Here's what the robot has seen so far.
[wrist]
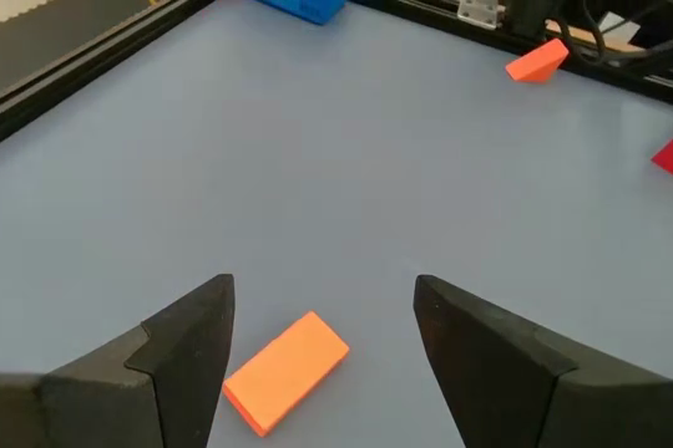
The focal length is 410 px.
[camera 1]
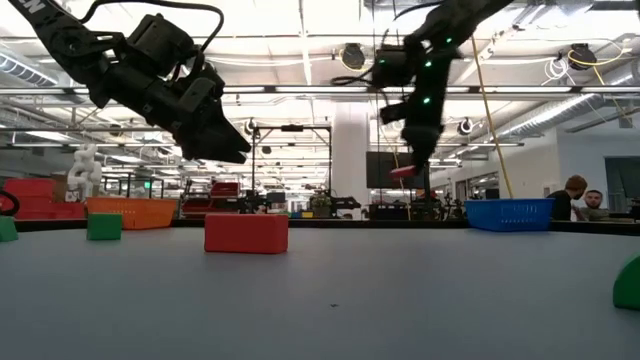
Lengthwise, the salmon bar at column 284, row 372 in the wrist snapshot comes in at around 0.062m.
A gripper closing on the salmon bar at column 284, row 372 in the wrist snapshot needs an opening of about 0.031m.
